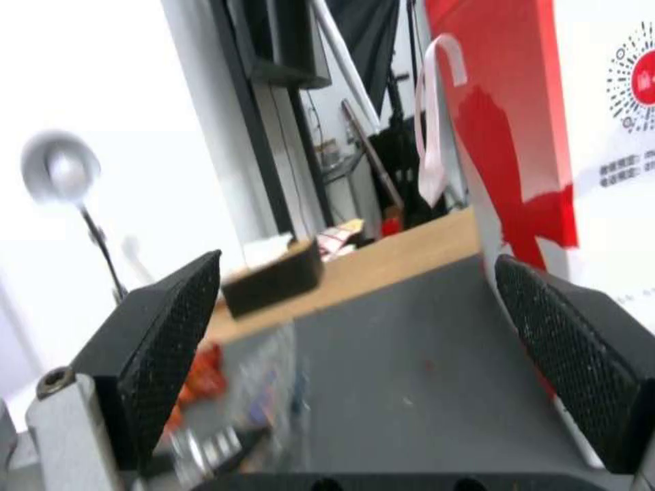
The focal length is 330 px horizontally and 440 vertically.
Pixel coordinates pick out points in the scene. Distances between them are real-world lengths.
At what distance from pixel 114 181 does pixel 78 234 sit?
20.0 cm

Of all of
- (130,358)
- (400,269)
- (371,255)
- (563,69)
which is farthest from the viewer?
(371,255)

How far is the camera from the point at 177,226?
93.4 cm

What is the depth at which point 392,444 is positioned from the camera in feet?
1.08

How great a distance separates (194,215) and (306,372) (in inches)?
23.10

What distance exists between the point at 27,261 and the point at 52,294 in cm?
10.6

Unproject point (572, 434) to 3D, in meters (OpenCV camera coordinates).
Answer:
(0.194, 0.110, 0.262)

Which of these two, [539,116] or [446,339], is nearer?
[539,116]

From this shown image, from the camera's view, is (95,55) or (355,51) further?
(355,51)

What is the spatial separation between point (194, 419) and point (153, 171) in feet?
2.03

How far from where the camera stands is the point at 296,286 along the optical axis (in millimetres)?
751

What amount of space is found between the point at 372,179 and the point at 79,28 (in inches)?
86.86

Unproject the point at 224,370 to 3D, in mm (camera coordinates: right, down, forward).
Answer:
(-188, 163, 599)

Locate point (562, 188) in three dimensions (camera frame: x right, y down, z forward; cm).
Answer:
(14.1, -2.8, 19.7)

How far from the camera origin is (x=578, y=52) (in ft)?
0.59

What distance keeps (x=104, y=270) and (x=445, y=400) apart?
1065 millimetres

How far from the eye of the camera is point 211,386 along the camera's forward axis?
543mm

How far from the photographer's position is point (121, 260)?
3.303 ft

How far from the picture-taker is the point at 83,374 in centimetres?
6.5

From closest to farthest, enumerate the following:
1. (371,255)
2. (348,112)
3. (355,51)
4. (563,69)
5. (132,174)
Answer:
1. (563,69)
2. (371,255)
3. (132,174)
4. (355,51)
5. (348,112)

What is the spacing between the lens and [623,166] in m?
0.19

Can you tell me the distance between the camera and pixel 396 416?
35.4 cm

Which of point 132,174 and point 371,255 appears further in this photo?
point 132,174
